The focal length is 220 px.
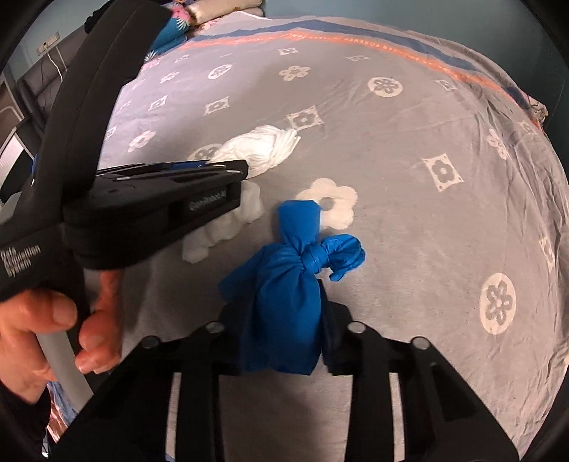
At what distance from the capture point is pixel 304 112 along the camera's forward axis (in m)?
0.212

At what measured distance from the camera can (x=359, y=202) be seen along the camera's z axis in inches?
6.03

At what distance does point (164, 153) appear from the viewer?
221mm

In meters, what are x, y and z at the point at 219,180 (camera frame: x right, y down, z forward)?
(-0.028, -0.021, 0.088)

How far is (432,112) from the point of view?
0.587ft

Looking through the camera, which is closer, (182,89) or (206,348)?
(206,348)

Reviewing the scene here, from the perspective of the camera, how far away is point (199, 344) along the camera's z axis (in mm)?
65

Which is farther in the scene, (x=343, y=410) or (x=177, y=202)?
(x=343, y=410)

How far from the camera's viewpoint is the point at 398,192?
0.152 metres

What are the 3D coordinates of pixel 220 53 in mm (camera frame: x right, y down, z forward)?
(-153, -412, 367)

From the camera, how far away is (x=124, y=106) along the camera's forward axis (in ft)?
1.142

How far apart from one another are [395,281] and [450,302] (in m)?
0.045

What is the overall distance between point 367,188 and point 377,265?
0.202 feet

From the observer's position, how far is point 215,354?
65mm

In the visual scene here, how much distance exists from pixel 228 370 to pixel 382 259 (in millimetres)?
111

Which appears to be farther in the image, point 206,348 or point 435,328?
point 435,328

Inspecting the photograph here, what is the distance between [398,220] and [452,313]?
0.078m

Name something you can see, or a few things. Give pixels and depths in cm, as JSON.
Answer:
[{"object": "blue knotted trash bag", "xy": [288, 295], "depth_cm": 9.5}, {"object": "white bag", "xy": [260, 149], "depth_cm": 17.2}]
